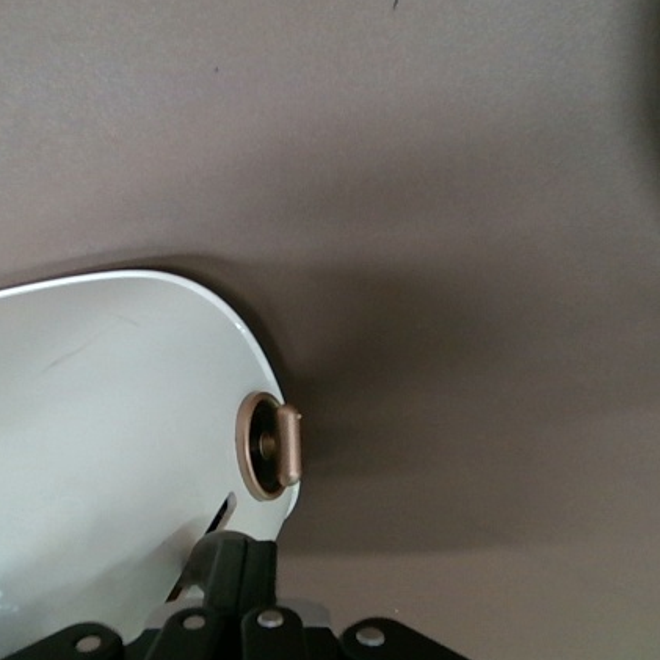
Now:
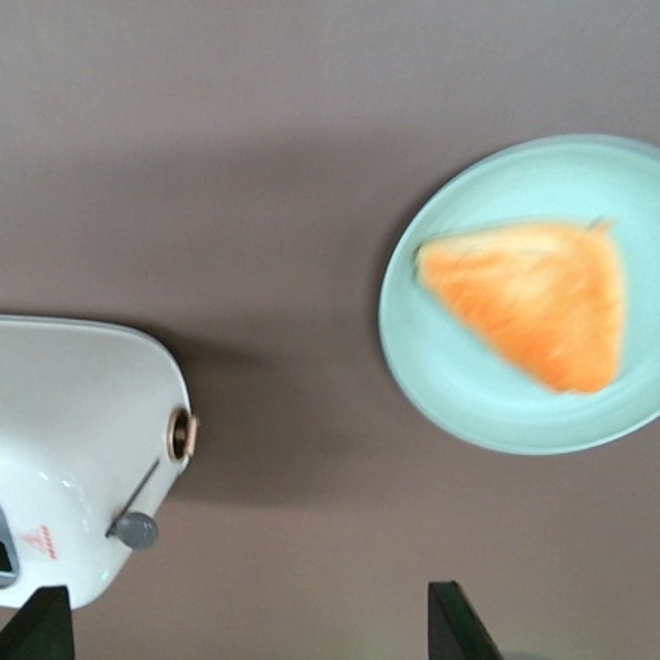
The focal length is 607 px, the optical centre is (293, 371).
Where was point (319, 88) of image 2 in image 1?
out of view
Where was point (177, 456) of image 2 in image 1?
[267, 488]
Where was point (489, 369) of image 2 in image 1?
out of view
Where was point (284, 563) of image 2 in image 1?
[501, 642]
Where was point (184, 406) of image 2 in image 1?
[267, 390]
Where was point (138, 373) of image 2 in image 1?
[158, 335]
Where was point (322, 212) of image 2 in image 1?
out of view
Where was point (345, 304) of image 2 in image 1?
[565, 96]
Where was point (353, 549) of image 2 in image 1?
[634, 609]
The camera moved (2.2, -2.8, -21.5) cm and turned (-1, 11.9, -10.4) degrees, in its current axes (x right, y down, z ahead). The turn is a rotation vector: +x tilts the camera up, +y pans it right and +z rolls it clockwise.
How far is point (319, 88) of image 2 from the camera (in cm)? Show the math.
In image 1: out of view, so can't triangulate
Estimated depth ≈ 35.0 cm
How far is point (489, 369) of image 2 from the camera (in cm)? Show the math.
In image 1: out of view, so can't triangulate
Estimated depth ≈ 39.8 cm
